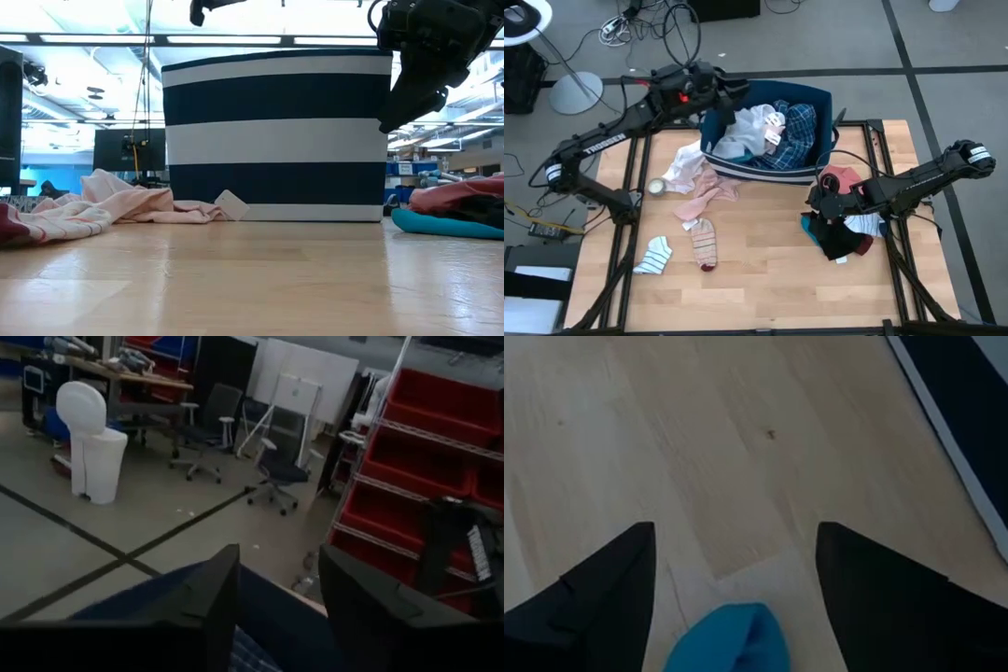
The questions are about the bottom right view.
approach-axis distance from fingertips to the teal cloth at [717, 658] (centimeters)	5
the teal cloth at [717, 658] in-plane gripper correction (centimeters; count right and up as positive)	0, -9
